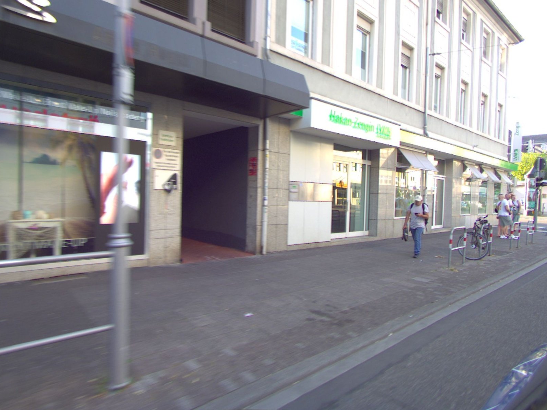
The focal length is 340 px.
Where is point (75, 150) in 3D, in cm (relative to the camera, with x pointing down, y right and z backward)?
(-92, -351, -579)

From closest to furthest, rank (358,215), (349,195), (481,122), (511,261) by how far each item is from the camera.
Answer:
1. (511,261)
2. (349,195)
3. (358,215)
4. (481,122)

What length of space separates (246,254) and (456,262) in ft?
16.0

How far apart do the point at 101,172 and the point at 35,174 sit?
1.03 metres

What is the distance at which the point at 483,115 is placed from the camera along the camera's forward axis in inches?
770

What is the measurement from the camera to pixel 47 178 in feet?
17.7

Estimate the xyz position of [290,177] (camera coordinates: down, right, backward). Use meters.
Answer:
(-0.69, 0.41, -8.75)

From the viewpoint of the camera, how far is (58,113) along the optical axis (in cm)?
557

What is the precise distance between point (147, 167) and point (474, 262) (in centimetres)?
761

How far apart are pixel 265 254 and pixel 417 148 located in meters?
8.32

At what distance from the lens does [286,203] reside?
8697 millimetres

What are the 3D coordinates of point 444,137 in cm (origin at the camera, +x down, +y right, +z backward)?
(-280, 734, -1516)

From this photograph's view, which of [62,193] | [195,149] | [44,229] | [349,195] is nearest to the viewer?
[44,229]

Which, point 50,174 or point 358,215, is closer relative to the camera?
point 50,174

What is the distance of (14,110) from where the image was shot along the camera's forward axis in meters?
5.15

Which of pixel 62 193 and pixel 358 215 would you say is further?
pixel 358 215

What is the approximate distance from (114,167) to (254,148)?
11.0 feet

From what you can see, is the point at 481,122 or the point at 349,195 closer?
the point at 349,195

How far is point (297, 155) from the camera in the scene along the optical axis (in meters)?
8.93

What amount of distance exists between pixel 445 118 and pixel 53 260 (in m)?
15.7

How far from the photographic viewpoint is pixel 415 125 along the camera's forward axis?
1333 cm

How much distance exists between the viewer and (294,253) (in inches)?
329

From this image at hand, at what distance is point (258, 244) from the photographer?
26.6 feet
